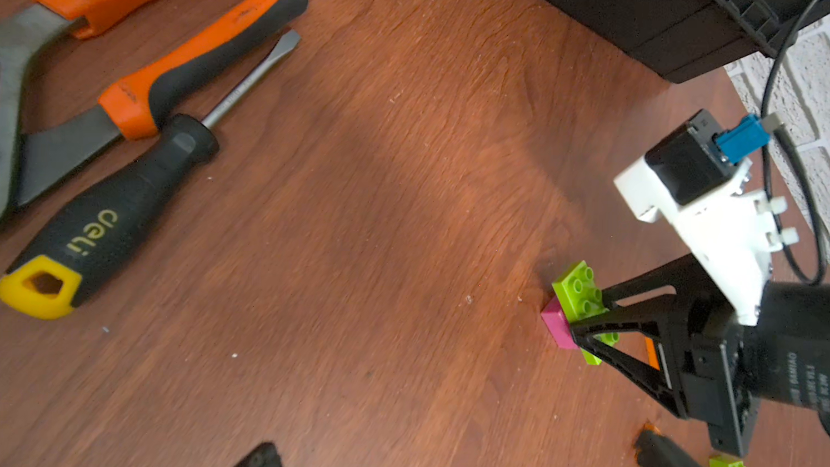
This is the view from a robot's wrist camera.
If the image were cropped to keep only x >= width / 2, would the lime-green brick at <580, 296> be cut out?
No
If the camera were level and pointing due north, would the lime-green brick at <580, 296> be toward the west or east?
East
